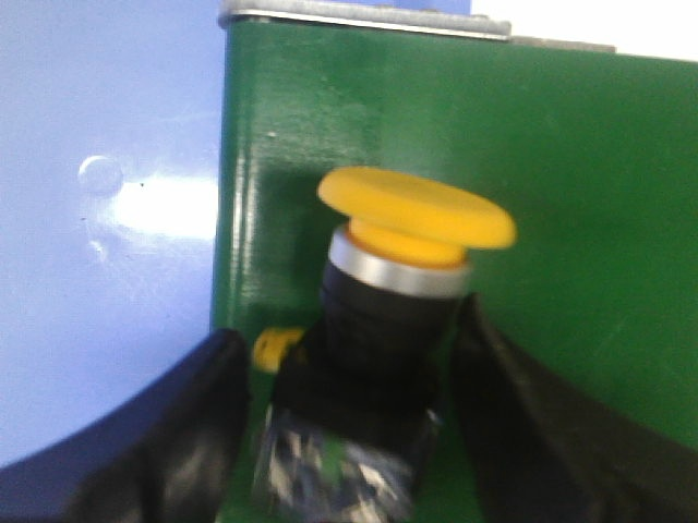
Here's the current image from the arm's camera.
Input: Can you tell how far the point at x=468, y=429 is from the camera? (in inches) Roughly is fine. Don't use digits.
Output: Four inches
Input: Can you tell how far the point at x=597, y=305 is from the camera? (in inches) Roughly is fine. Don't use digits.
Output: Six inches
Input: Can you tell how far the point at x=62, y=284 is from the camera? (in inches) Roughly is fine. Don't use digits.
Output: Eight inches
